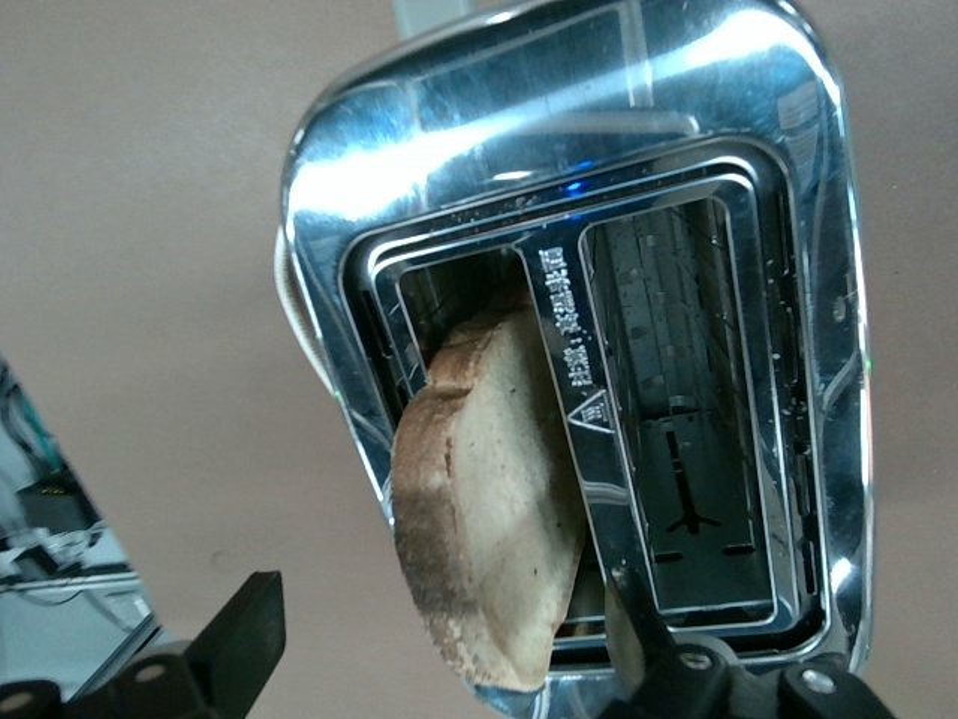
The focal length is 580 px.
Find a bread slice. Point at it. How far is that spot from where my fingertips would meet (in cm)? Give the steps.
Where the fingertips would meet: pixel (447, 585), depth ≈ 16.4 cm
Bread slice: pixel (487, 501), depth ≈ 15.7 cm
Ahead = object depth - fingertip depth = 15.7 - 16.4 = -0.7 cm
Right of the fingertips ≈ 1.1 cm
Down from the fingertips ≈ -2.6 cm
Total distance = √(ahead² + right² + down²) = √((-0.7)² + 1.1² + (-2.6)²) = 2.9 cm
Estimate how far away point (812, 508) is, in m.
0.167
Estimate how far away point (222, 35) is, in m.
0.314
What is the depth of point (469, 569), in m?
0.143
